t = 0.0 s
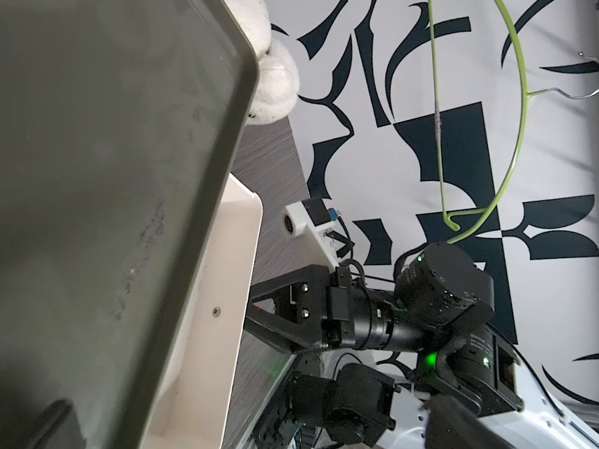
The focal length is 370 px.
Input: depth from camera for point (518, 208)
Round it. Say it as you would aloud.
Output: sixty-six centimetres
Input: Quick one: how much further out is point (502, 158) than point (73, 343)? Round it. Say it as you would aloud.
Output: fifty-four centimetres
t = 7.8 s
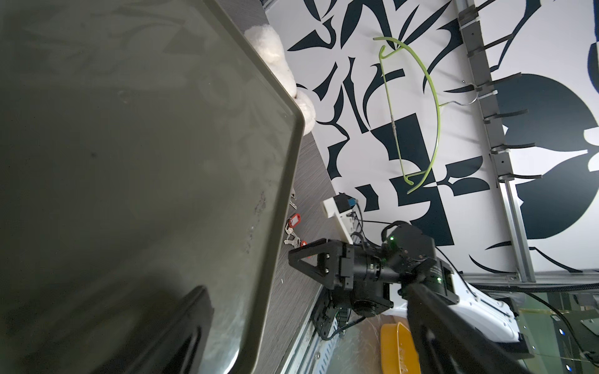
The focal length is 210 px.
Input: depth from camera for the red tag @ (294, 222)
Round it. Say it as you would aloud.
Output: fifty centimetres
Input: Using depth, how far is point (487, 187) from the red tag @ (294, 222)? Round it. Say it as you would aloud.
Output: fifty-six centimetres
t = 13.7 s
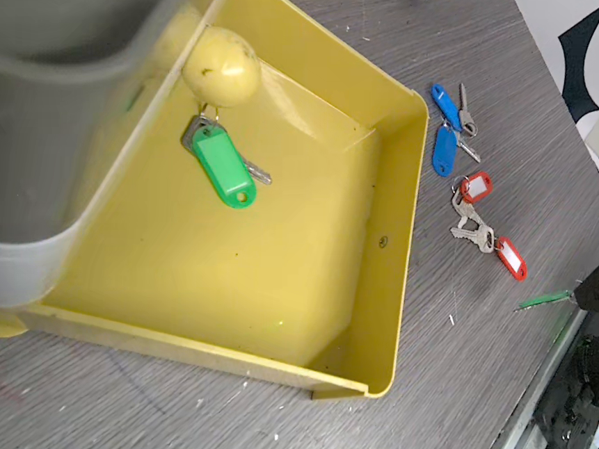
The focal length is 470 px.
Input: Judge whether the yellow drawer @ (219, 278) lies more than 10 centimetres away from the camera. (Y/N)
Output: Y
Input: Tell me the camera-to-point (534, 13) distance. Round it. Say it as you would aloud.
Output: sixty-two centimetres
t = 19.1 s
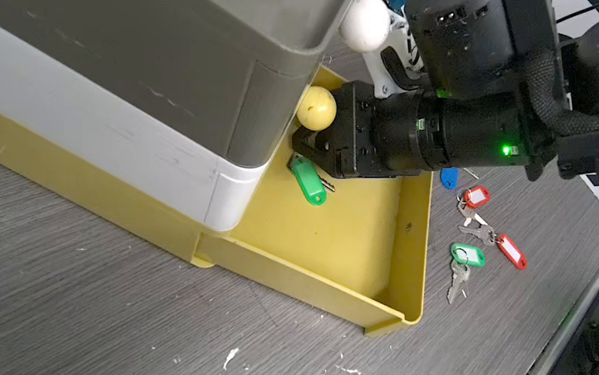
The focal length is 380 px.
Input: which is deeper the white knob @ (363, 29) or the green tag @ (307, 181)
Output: the green tag
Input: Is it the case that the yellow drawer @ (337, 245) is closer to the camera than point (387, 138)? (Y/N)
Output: N
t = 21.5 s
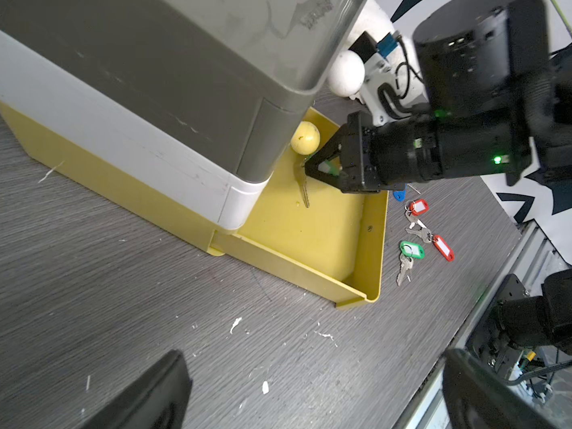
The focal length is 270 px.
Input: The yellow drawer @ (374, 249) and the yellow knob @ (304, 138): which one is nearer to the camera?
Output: the yellow knob
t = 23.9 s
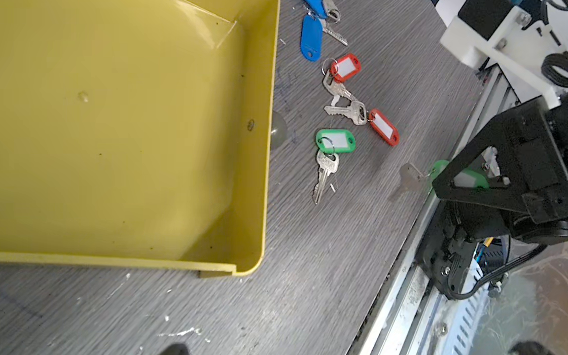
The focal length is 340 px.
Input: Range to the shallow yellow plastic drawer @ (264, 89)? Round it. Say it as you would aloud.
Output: twenty-five centimetres
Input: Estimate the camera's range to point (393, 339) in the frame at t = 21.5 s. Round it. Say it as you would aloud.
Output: thirty-three centimetres
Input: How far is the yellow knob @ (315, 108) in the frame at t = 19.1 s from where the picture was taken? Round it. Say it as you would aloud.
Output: twenty-seven centimetres
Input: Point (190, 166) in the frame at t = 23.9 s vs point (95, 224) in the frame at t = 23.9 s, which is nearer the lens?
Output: point (95, 224) in the frame at t = 23.9 s
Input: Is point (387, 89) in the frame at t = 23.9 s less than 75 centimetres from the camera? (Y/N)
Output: Y
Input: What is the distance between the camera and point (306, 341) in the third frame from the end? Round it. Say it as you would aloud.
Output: thirty centimetres
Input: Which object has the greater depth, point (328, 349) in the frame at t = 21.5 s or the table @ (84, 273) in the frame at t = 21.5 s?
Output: point (328, 349) in the frame at t = 21.5 s
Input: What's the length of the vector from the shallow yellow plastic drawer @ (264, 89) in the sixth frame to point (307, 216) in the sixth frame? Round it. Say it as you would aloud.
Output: eleven centimetres
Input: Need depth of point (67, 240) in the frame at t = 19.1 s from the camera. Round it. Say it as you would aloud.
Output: twenty-eight centimetres
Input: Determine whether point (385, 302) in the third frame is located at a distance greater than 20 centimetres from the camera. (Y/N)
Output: Y
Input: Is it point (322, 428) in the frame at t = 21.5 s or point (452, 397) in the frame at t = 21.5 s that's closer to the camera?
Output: point (452, 397) in the frame at t = 21.5 s
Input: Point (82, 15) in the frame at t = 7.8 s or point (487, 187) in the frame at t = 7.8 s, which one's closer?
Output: point (82, 15) in the frame at t = 7.8 s
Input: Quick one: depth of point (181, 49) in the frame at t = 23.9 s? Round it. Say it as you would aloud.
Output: twenty-eight centimetres
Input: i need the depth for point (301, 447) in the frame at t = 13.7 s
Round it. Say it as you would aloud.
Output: twenty-nine centimetres
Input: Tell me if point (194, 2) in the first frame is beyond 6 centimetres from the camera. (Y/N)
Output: Y
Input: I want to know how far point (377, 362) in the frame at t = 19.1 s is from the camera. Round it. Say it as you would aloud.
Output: thirty-two centimetres
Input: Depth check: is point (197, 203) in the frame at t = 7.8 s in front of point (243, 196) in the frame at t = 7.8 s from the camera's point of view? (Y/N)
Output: Y
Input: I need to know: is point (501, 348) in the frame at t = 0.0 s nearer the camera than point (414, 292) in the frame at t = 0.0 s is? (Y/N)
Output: N
